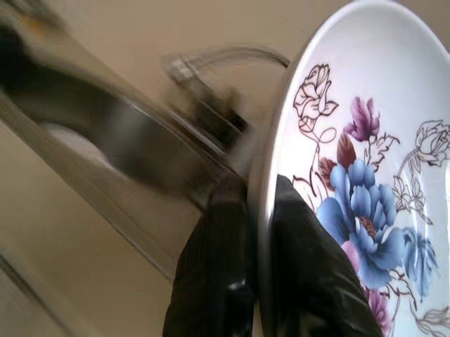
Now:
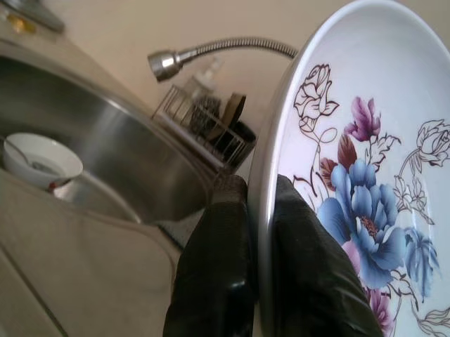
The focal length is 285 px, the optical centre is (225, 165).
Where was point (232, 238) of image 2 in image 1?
on the gripper
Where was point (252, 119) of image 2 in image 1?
[247, 114]
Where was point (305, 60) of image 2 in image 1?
on the gripper
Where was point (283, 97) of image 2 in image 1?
on the gripper
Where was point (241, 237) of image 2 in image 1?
on the gripper
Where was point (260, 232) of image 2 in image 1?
on the gripper
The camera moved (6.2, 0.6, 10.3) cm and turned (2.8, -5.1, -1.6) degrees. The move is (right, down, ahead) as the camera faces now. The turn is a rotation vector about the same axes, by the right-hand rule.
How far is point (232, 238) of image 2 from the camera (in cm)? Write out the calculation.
Same point in image 1: it moves with the camera, so can't triangulate
Depth ≈ 6.1 cm
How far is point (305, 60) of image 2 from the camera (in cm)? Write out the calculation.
Same point in image 1: it moves with the camera, so can't triangulate
Depth ≈ 8.4 cm
